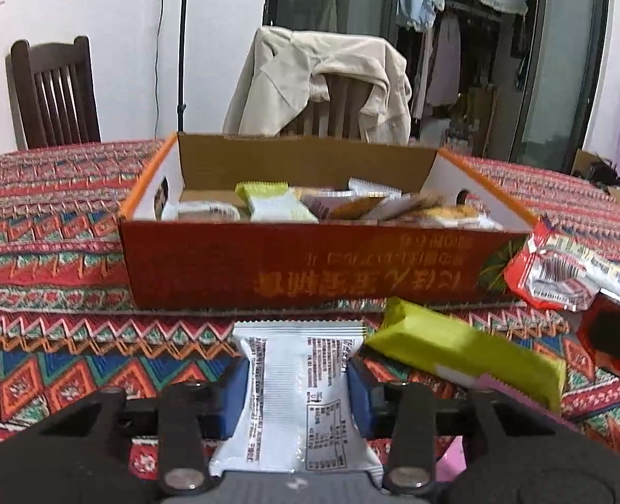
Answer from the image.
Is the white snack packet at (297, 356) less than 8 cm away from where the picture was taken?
no
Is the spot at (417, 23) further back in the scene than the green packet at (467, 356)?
yes
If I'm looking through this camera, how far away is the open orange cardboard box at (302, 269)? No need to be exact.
roughly 25 cm
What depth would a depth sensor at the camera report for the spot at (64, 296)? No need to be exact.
roughly 25 cm
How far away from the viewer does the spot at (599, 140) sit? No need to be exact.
roughly 222 cm
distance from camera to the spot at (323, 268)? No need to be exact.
roughly 26 cm
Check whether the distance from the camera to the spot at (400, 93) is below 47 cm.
no
